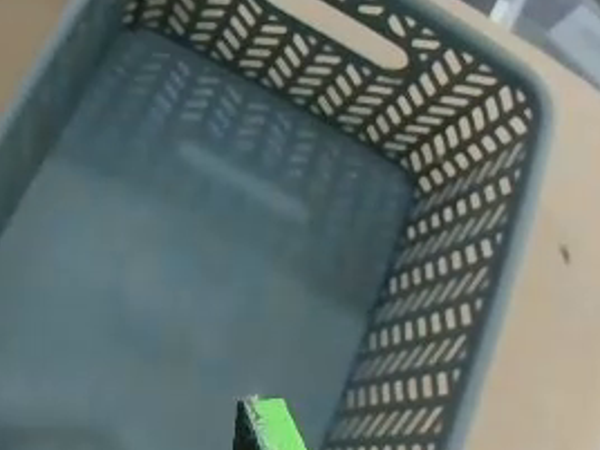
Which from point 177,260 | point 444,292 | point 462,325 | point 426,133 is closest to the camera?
point 462,325

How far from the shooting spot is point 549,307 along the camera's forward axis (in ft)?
1.671

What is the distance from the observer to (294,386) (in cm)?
42.8

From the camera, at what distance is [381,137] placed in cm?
47.6

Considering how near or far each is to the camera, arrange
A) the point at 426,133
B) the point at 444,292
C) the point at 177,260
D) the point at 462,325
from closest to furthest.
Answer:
1. the point at 462,325
2. the point at 444,292
3. the point at 177,260
4. the point at 426,133

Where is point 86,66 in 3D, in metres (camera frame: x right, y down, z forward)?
(-0.107, -0.081, 0.396)

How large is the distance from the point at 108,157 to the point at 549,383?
0.301 meters

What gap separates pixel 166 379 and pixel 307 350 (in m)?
0.080

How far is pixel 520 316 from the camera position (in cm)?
49.7

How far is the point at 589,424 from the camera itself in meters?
0.498

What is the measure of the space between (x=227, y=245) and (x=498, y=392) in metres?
0.188

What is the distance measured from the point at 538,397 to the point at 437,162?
15.9 cm

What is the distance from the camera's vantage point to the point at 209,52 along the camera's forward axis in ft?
1.509

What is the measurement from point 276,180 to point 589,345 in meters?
0.238

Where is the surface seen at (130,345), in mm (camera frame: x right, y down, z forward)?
(-85, 61, 402)

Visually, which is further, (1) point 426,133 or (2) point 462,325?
(1) point 426,133

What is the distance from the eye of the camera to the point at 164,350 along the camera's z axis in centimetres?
40.8

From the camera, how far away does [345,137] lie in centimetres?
48.3

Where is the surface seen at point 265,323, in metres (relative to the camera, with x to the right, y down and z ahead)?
(-0.018, 0.052, 0.432)

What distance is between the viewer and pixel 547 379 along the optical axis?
0.493 metres

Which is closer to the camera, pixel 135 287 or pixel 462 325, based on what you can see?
pixel 462 325

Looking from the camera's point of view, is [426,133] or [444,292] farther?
[426,133]

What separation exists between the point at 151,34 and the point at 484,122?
0.637 ft
